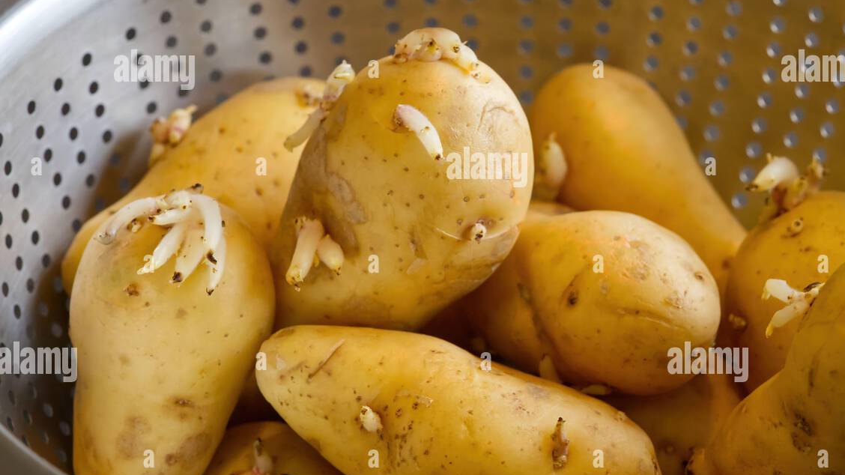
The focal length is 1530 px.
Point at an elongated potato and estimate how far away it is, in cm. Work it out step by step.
Location: (447, 419)
Edges: (257, 372), (658, 469)
Span in the image = √((658 − 257)² + (469 − 372)²) = 413 px
Real span ≈ 9.0 cm
Depth = focal length × real span ÷ span in the image = 1530 × 9.0 ÷ 413 = 33.3 cm
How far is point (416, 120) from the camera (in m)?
0.323
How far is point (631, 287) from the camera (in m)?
0.348
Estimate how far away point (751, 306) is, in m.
0.373
